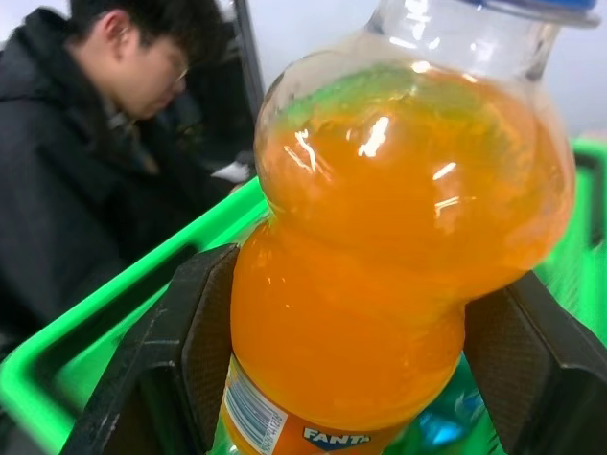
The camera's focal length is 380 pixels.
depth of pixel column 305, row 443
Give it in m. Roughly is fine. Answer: 0.08
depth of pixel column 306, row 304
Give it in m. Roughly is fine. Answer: 0.07
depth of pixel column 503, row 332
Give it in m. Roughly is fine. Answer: 0.07
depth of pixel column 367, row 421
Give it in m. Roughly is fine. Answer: 0.08
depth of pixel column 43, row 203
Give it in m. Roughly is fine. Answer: 0.44
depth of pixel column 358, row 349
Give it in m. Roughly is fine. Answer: 0.07
